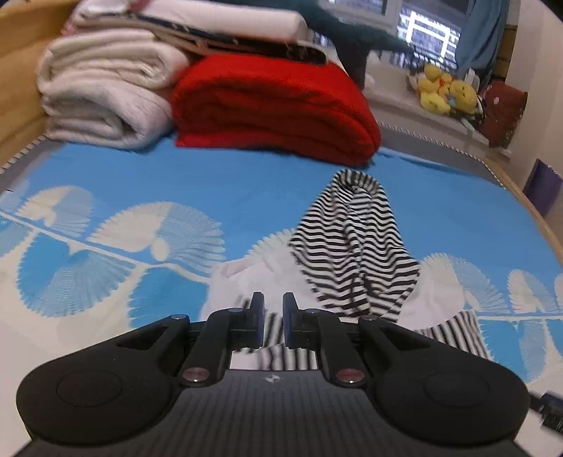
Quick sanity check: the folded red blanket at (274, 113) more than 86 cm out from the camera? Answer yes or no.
no

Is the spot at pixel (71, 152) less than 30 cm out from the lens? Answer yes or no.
no

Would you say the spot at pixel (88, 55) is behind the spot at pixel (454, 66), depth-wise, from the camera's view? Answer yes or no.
no

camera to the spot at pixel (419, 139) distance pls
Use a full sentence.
Judging by eye, the spot at pixel (419, 139) is 101.2 cm from the camera.

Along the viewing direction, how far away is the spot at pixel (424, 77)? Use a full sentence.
The spot at pixel (424, 77) has a depth from the camera of 103.1 cm.

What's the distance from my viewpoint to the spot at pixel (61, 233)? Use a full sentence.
The range from the camera to the spot at pixel (61, 233) is 39.5 cm.

